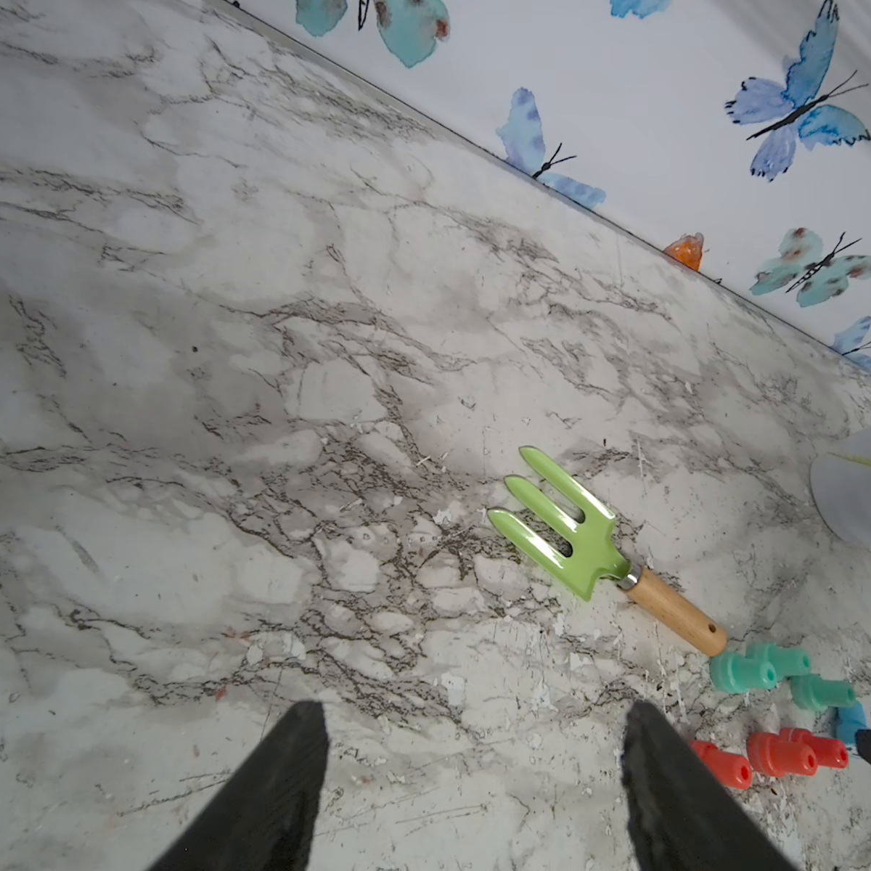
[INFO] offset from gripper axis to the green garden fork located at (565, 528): right by 66 mm, down by 111 mm
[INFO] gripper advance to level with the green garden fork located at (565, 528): 212 mm
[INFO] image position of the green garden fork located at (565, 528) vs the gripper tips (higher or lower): higher
